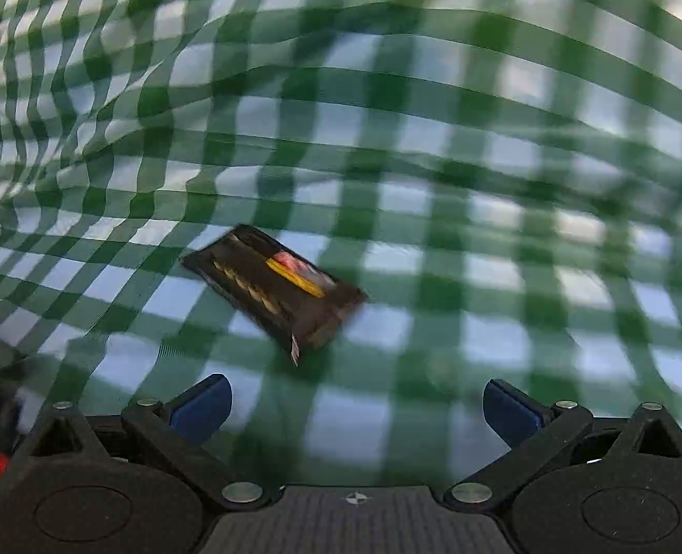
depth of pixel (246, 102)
0.260 metres
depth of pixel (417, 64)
0.226 metres
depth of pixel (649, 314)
0.186 metres
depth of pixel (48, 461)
0.053 metres
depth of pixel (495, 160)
0.236 metres
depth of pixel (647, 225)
0.219 metres
